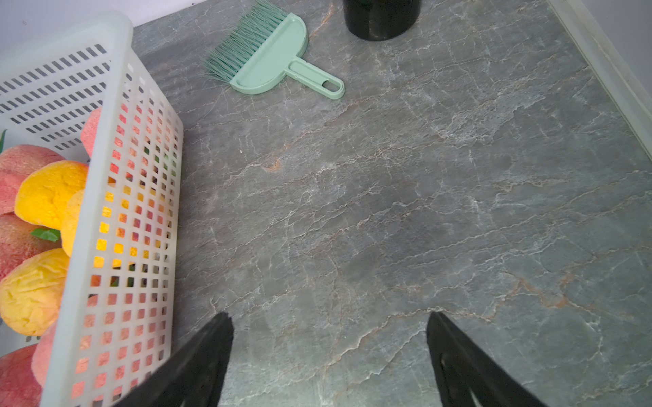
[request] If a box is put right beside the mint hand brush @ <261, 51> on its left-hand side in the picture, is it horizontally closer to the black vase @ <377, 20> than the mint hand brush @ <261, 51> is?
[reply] no
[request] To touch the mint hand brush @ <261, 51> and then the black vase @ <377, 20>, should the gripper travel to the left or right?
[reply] right
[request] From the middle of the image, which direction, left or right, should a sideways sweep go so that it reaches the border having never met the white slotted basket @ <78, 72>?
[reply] right
